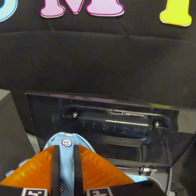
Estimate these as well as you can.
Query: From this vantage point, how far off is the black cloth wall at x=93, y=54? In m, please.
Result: 0.66 m
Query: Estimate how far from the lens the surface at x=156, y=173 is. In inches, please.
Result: 15 in
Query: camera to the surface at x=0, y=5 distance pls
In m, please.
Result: 0.52 m
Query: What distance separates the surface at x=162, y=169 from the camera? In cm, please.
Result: 38 cm
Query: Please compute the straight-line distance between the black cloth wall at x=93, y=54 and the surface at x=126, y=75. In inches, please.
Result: 7 in
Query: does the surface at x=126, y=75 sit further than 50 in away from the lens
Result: no
